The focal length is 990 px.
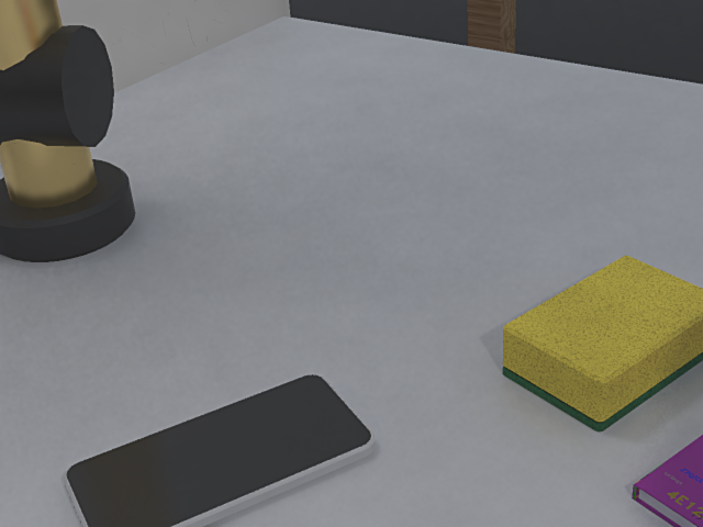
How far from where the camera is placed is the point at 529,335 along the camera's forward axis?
1.800 feet

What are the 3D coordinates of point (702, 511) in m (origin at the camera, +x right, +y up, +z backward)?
(0.165, -0.116, -0.464)

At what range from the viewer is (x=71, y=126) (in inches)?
26.69

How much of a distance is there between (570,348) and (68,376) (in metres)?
0.301

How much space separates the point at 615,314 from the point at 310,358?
0.599 feet

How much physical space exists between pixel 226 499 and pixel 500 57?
668 mm

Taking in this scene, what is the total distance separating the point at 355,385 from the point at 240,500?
0.368ft

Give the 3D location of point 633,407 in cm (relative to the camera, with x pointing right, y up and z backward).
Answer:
(15.4, -7.9, -54.2)

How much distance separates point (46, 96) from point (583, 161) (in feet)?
1.384

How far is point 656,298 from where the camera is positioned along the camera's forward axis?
0.572m

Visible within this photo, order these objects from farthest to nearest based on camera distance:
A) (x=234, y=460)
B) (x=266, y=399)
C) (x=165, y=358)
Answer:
(x=165, y=358) → (x=266, y=399) → (x=234, y=460)

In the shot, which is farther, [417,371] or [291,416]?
[417,371]

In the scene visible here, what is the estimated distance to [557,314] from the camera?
56.4 cm

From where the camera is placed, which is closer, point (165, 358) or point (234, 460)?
point (234, 460)

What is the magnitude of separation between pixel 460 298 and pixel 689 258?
0.531 ft

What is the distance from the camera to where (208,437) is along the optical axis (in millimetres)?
535

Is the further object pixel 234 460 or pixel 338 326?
pixel 338 326

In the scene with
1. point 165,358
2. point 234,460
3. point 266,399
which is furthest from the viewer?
point 165,358

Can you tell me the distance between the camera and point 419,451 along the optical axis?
0.526 metres

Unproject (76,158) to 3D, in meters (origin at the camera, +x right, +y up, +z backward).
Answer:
(-0.201, 0.077, -0.722)

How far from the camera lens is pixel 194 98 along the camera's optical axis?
0.989 meters

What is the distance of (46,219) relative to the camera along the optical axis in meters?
0.709

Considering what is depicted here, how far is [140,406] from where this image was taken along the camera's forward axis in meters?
0.575
